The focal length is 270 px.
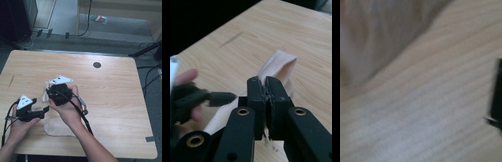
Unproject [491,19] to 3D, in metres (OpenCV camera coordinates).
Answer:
(0.060, -0.055, 0.251)

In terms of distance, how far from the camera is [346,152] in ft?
0.427

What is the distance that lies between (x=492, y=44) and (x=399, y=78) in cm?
9.1

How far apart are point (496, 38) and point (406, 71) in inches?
3.66

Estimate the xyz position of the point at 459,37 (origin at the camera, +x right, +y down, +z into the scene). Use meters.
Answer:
(0.029, -0.034, 0.220)

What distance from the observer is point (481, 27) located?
0.238 m

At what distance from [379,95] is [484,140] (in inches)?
2.53

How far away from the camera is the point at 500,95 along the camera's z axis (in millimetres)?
96

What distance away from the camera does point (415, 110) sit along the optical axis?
0.161 metres

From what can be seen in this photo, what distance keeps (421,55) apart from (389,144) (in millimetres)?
74

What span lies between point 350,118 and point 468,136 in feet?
0.223

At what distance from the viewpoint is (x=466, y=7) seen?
0.251 metres

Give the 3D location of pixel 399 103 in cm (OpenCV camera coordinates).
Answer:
(-1.3, 1.3, 16.0)

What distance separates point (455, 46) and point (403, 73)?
0.055 meters

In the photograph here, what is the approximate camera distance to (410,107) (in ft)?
0.529

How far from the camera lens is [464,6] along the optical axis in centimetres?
25.1

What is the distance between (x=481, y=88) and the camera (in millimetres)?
191

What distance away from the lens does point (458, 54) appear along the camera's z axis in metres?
0.206
